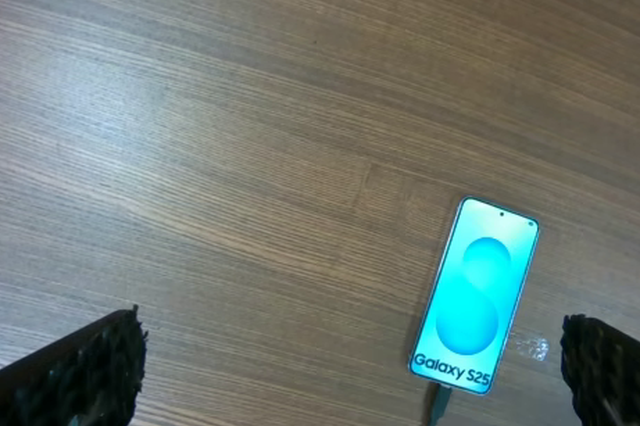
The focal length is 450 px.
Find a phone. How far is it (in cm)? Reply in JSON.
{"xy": [492, 240], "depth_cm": 36.2}
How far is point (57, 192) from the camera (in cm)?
32.6
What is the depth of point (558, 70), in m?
0.388
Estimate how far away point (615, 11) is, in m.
0.398
